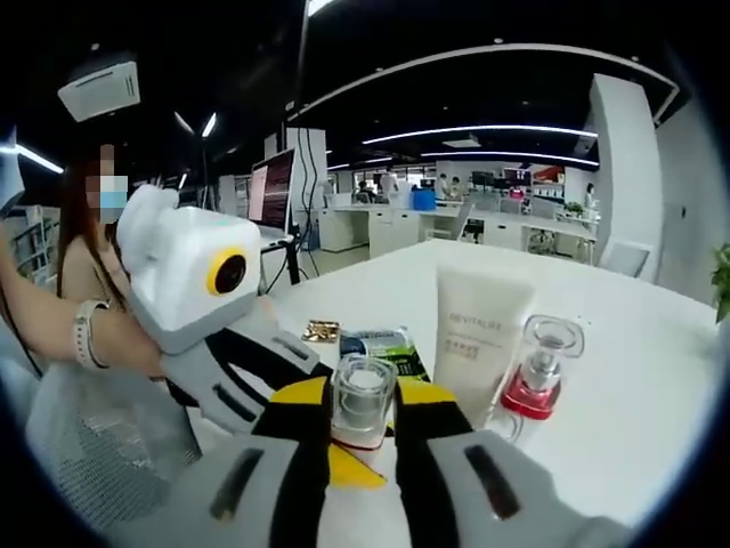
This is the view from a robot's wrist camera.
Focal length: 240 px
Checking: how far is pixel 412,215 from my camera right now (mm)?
2724 mm

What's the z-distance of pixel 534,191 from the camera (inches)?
146.9 in

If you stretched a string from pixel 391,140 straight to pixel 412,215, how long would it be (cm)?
332.6 cm

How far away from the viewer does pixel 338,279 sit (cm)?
68.2 cm

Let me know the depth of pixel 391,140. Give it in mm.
5004 mm

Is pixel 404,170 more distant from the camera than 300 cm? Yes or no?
yes

